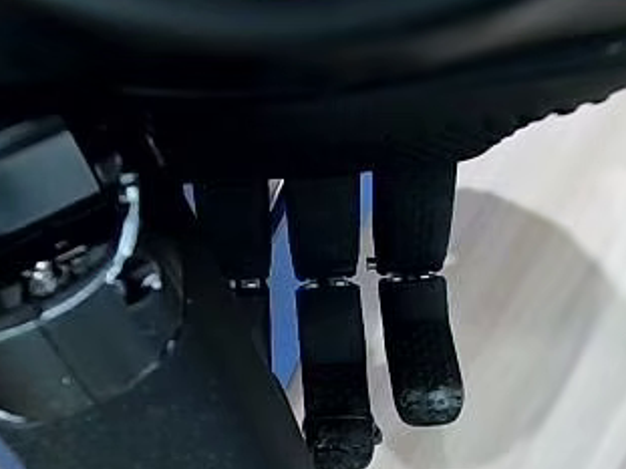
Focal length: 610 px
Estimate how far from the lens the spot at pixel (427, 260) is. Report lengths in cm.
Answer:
13.2
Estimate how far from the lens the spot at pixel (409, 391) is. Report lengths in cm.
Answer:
12.3
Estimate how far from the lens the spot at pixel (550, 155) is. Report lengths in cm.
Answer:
17.8
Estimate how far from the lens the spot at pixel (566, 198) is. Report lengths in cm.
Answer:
16.9
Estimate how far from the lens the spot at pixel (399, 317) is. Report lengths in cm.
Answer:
13.1
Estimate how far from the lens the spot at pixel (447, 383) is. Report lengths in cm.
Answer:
12.3
